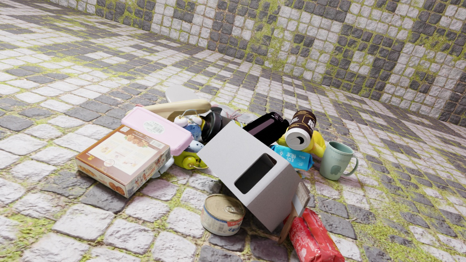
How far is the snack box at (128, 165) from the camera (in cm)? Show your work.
Endpoints: (75, 160), (170, 154)
Actual size: about 20.9 cm
Size in the image = sqrt((170 - 75)^2 + (160 - 154)^2) = 95 px
Focal length: about 330 px
Depth = focal length * actual size / size in the image = 330 * 20.9 / 95 = 72.6 cm
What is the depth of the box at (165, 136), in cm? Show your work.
Endpoints: (122, 118), (173, 163)
Actual size: about 16.8 cm
Size in the image = sqrt((173 - 122)^2 + (163 - 118)^2) = 68 px
Depth = focal length * actual size / size in the image = 330 * 16.8 / 68 = 81.5 cm
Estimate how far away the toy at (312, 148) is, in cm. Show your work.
Endpoints: (279, 138), (324, 152)
Actual size: about 15.3 cm
Size in the image = sqrt((324 - 279)^2 + (152 - 138)^2) = 47 px
Depth = focal length * actual size / size in the image = 330 * 15.3 / 47 = 107.4 cm
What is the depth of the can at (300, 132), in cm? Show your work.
Endpoints: (310, 111), (292, 149)
Actual size: about 12.1 cm
Size in the image = sqrt((310 - 292)^2 + (149 - 111)^2) = 42 px
Depth = focal length * actual size / size in the image = 330 * 12.1 / 42 = 95.1 cm
